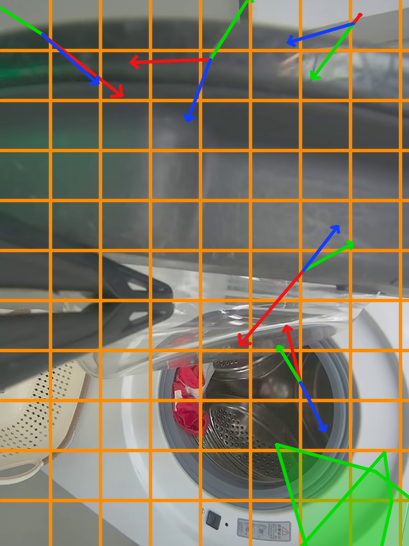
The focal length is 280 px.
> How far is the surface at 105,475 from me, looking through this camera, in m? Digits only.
0.491
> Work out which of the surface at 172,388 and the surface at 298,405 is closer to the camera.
surface at 172,388
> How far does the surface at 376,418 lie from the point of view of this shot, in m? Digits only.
0.381
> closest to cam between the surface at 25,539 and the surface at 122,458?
surface at 122,458
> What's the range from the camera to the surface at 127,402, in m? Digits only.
0.535
